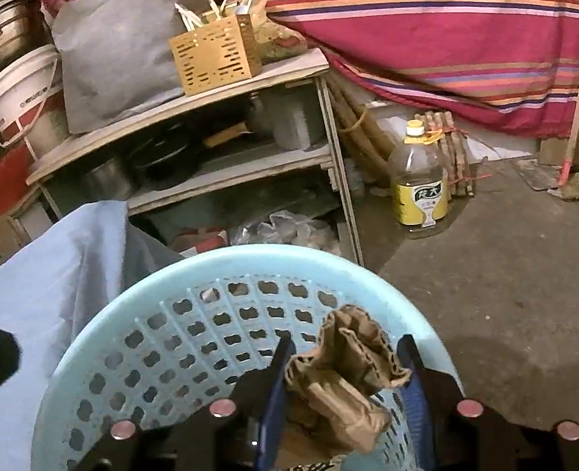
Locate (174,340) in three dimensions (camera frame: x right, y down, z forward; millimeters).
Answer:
(-93, 81, 251)

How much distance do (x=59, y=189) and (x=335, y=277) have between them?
864 millimetres

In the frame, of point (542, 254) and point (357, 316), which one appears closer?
point (357, 316)

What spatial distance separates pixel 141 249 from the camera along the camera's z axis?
0.450m

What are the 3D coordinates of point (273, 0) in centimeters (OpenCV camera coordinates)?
(-6.8, -62.5, 75.7)

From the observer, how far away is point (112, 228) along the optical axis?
430 mm

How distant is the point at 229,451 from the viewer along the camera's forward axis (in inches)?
2.59

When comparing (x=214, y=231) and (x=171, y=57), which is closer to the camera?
(x=171, y=57)

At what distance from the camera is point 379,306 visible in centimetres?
17.3

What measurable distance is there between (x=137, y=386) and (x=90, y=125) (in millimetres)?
860

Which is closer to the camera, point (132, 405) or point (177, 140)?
point (132, 405)

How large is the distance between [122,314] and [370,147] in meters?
0.858

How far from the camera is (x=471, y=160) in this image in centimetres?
114.2

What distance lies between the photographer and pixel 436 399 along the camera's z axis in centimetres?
7.6

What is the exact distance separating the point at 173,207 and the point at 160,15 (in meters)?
0.543

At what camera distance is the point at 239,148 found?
0.817 metres

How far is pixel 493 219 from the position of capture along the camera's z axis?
3.028 feet

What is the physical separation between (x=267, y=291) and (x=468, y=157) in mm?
1170

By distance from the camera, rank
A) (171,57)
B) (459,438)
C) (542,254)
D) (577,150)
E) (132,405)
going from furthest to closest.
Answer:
(577,150) > (542,254) > (171,57) > (132,405) > (459,438)

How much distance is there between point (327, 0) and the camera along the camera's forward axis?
755mm

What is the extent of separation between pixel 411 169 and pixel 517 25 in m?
0.622

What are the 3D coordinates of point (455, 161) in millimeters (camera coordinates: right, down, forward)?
(525, -247, 990)

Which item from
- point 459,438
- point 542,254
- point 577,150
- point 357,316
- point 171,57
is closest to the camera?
point 459,438
